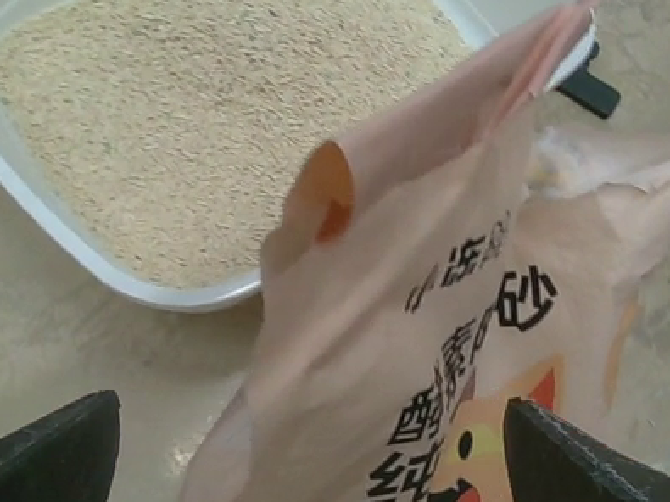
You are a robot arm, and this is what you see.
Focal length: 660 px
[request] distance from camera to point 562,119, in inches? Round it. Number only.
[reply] 19
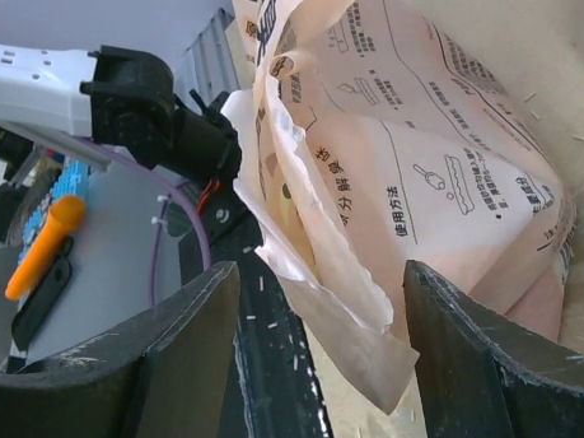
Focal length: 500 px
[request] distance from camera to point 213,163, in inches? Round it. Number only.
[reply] 20
